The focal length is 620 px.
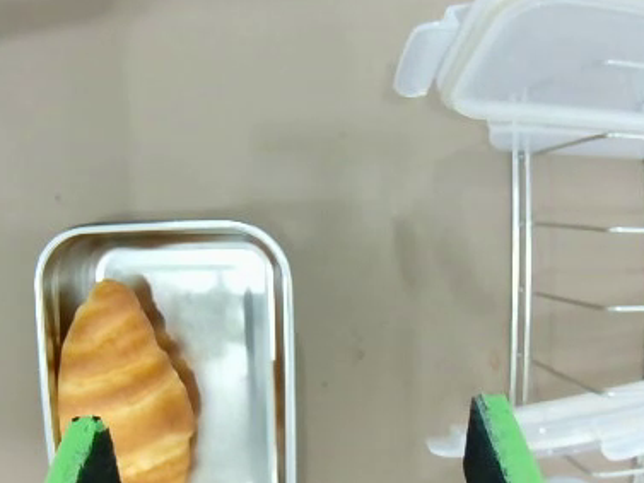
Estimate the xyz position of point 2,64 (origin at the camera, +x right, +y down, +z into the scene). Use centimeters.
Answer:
(-19.1, -11.1, 33.3)

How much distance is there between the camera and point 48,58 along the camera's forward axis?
33.4 cm

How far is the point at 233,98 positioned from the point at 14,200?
0.468 feet

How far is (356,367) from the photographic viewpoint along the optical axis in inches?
13.53

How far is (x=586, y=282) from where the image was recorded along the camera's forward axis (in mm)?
343

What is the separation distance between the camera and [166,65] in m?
0.335

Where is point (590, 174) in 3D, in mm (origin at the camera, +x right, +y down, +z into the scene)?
(157, -40, 340)

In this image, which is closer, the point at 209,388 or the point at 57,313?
the point at 57,313

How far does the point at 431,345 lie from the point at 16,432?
0.848ft

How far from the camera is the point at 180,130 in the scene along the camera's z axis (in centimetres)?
33.7

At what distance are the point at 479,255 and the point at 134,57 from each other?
0.737ft

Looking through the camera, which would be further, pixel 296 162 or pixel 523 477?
pixel 296 162

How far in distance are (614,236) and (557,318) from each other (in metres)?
0.060

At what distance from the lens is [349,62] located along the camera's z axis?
1.105 ft

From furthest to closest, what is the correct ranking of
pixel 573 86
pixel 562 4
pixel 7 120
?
pixel 7 120, pixel 573 86, pixel 562 4

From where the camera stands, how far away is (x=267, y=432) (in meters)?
0.343

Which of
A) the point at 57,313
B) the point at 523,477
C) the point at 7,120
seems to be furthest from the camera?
the point at 7,120

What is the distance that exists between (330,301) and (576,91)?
172 mm

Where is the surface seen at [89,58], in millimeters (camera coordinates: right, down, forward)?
(-133, -108, 334)

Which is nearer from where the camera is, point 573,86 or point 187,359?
point 573,86

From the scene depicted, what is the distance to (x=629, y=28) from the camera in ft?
0.673

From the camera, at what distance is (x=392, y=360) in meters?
0.344

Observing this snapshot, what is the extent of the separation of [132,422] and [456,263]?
192 millimetres
